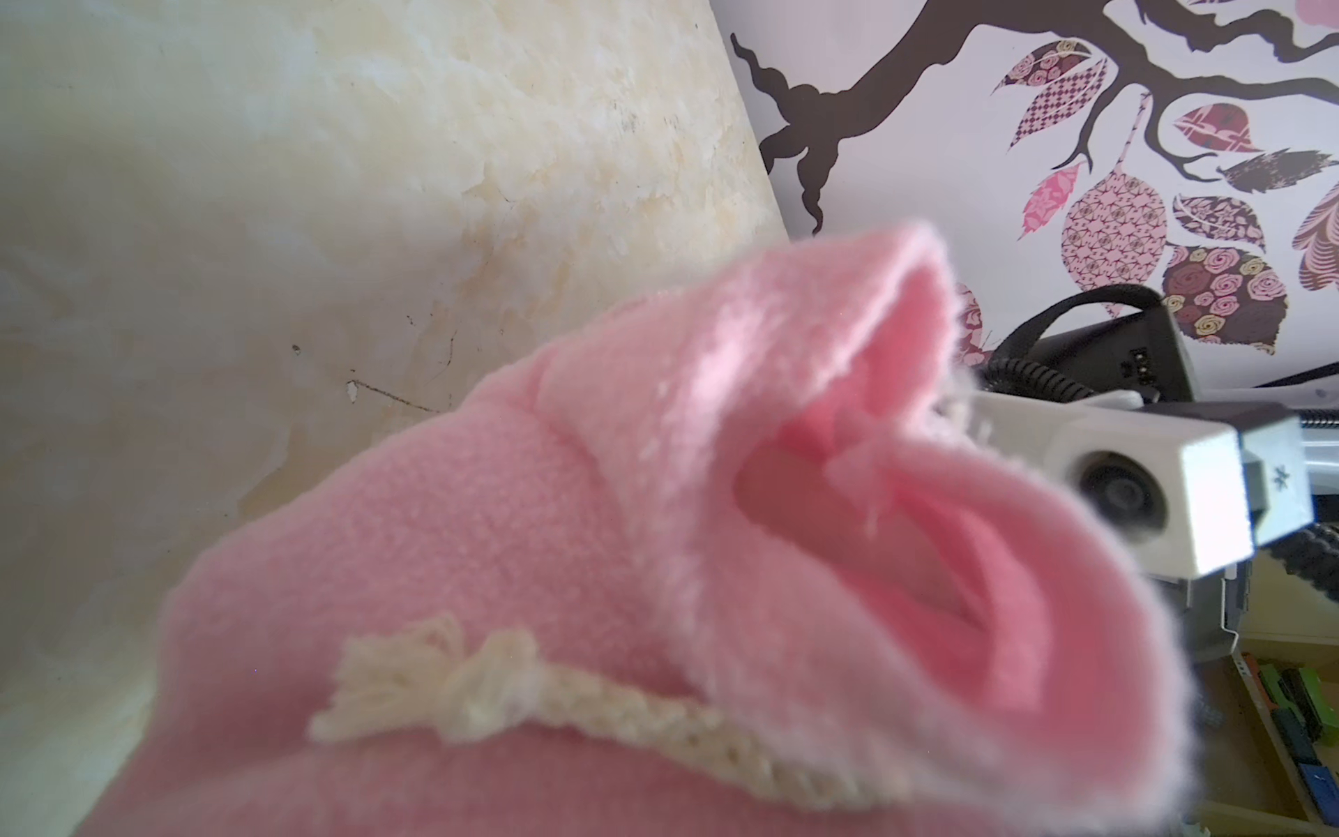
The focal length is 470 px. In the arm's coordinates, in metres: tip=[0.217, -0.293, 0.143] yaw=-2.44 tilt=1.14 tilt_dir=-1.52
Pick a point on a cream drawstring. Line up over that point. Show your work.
Cream drawstring: pixel (411, 681)
Going straight down, the gripper lands at: (381, 630)
Gap right in the image ≈ -0.052 m (as if seen from straight overhead; perspective puts the point's pixel right of the landing spot)
Gap up in the image ≈ 0.006 m (as if seen from straight overhead; perspective puts the point's pixel below the landing spot)
Image right, in the arm's axes = (cos(yaw), sin(yaw)) = (cos(-2.44), sin(-2.44)) = (-0.764, -0.645)
Image up, in the arm's axes = (-sin(yaw), cos(yaw)) = (0.645, -0.764)
Move = gap right · image right + gap up · image up = -0.052 · (-0.764, -0.645) + 0.006 · (0.645, -0.764) = (0.044, 0.029) m
Target = tip + move = (0.217, -0.293) + (0.044, 0.029) = (0.261, -0.264) m
Length of the move = √(0.044² + 0.029²) = 0.053 m
Already lined up (within 0.02 m)? 0.053 ≥ 0.02, so no
